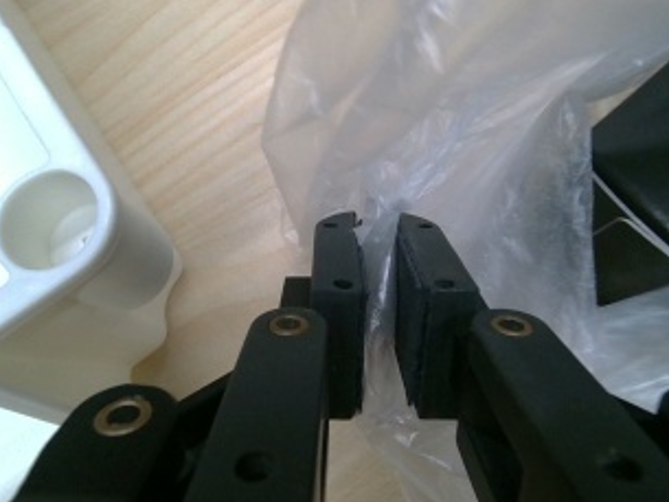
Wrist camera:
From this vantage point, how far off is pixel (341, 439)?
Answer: The depth is 13.0 cm.
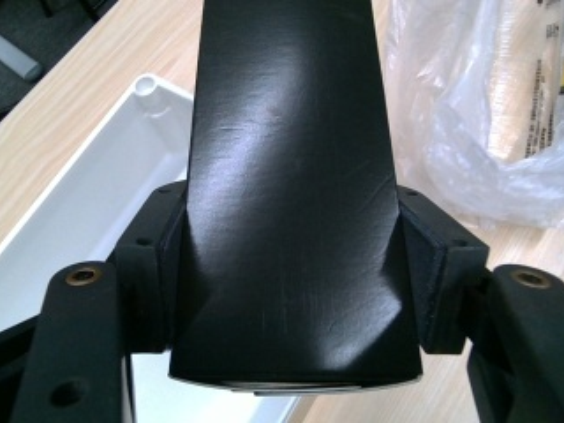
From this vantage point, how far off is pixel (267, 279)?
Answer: The depth is 9.1 cm.
